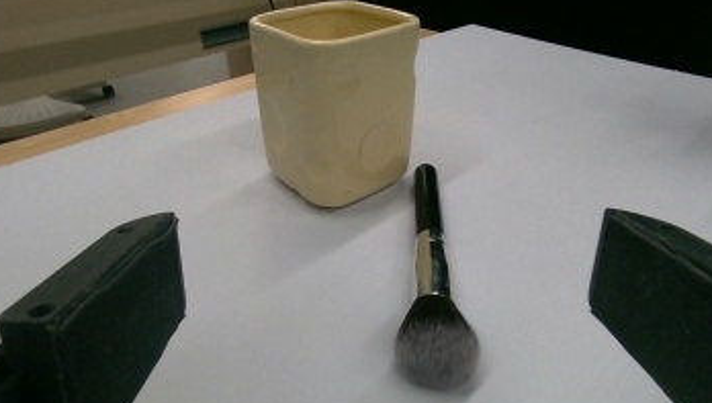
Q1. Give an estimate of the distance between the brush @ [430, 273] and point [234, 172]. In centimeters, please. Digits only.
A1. 17.7

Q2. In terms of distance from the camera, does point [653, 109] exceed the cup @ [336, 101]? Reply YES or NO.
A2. YES

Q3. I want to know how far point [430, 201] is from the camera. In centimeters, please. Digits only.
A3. 27.2

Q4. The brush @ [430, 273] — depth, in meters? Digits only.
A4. 0.219

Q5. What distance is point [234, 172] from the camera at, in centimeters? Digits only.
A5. 32.9

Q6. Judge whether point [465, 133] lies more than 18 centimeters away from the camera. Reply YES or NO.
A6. YES

